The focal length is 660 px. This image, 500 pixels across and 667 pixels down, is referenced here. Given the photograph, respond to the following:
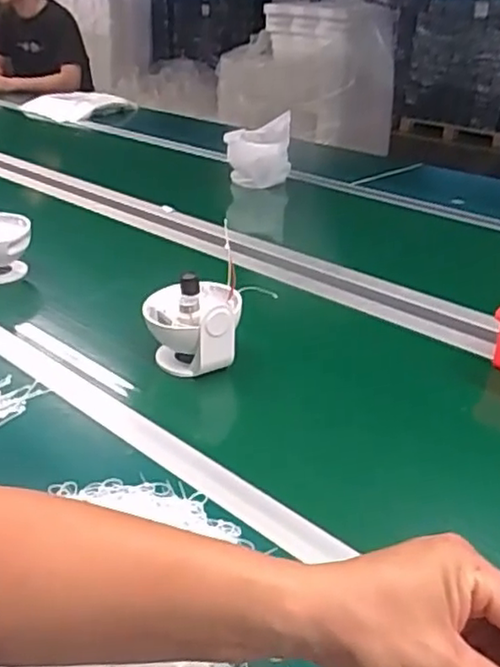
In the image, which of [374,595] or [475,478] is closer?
[374,595]

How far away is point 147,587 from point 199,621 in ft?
0.104

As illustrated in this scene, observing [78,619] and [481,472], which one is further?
[481,472]

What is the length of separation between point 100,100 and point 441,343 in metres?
1.919

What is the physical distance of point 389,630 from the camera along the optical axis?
0.975 feet

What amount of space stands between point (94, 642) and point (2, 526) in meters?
0.078

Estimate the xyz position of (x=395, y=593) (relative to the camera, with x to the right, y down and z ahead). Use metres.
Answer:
(0.068, 0.121, 0.302)

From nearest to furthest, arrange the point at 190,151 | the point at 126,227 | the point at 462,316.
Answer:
the point at 462,316, the point at 126,227, the point at 190,151

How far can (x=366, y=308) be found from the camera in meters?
1.005

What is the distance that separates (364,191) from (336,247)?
0.152 meters

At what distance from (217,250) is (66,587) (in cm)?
95.1

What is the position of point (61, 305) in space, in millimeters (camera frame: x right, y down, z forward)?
(-280, -42, 972)

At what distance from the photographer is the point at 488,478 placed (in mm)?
869

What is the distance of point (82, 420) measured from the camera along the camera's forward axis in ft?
2.309

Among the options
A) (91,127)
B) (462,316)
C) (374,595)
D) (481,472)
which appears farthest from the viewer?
(91,127)

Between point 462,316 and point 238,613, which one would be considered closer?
point 238,613

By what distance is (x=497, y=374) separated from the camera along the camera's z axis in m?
0.836

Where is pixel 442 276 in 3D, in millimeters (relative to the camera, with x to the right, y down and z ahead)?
(471, -138, 1638)

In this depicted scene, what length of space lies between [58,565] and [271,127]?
140.0 centimetres

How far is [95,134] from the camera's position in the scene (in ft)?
7.399

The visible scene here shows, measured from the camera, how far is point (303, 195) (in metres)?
1.637

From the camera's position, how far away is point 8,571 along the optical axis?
33.0 cm

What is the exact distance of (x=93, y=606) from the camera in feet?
1.083
